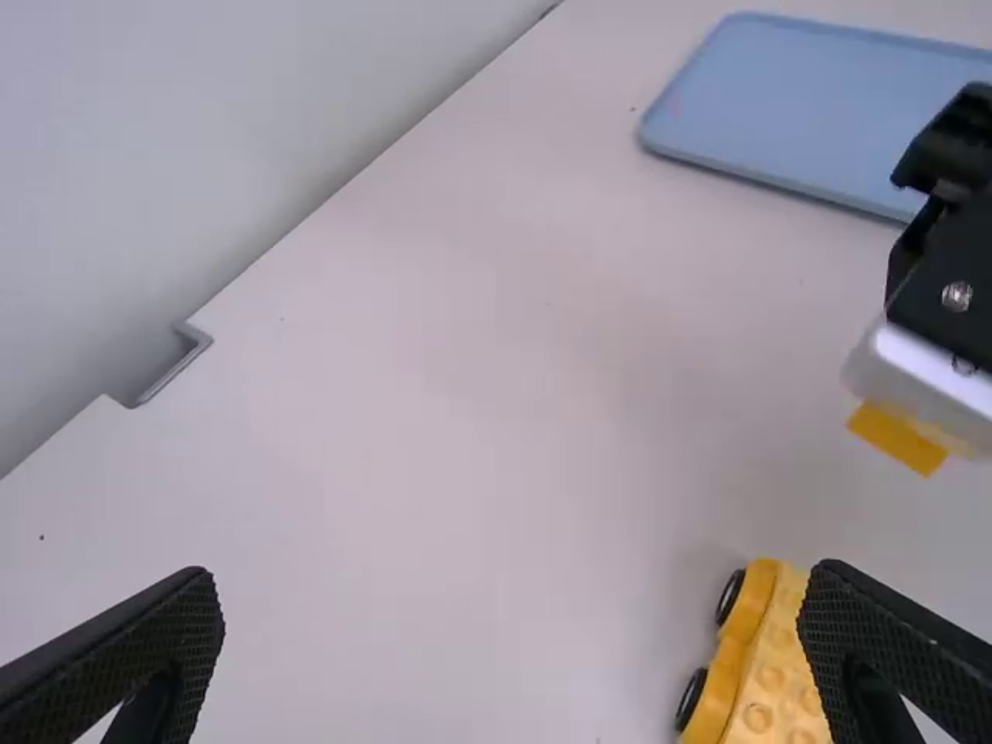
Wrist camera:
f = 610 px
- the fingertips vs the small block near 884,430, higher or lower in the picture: lower
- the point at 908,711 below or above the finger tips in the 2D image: below
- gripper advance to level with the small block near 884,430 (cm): 11.5
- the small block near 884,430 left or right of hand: right
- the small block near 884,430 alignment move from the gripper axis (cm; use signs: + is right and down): 13.4, 3.9
